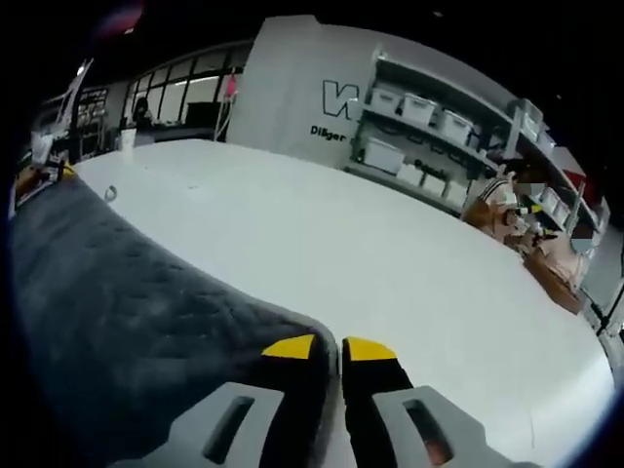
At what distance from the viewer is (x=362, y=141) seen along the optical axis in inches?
85.59

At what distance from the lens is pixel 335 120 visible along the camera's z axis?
2.147m

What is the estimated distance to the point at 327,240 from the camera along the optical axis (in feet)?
0.814

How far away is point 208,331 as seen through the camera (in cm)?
10.2

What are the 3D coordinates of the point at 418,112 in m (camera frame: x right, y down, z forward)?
(0.823, -1.126, 1.383)

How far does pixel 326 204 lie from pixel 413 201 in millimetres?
462

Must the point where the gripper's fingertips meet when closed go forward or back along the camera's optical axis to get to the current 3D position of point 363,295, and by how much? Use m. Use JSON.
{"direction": "forward", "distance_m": 0.048}

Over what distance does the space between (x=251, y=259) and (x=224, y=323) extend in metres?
0.075

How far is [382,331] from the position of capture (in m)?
0.143

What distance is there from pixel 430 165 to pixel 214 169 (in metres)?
2.389

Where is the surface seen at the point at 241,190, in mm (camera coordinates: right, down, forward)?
(-137, -88, 319)

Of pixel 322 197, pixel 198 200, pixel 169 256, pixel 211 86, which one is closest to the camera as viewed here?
pixel 169 256

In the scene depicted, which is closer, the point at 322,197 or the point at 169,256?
the point at 169,256

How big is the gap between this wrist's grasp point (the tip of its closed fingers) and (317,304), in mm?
31

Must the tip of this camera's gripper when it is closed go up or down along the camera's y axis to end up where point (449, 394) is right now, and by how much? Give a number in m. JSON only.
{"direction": "down", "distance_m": 0.053}

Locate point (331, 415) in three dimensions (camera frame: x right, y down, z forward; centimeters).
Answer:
(0.4, 8.4, 7.4)

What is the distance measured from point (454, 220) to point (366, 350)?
0.738m

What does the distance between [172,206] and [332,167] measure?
7.736ft

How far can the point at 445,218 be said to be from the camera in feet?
1.998

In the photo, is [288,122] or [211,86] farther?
[211,86]

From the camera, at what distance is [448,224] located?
0.555 metres

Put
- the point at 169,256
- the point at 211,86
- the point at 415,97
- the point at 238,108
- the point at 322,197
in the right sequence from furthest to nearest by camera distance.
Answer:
the point at 211,86
the point at 238,108
the point at 415,97
the point at 322,197
the point at 169,256

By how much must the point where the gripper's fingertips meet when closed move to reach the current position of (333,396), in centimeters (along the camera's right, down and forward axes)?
(-0.6, 2.3, -4.3)

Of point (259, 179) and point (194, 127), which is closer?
point (259, 179)

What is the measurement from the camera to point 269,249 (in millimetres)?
198

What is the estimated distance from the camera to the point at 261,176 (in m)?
0.422

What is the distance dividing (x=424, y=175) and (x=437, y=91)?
99.5 cm
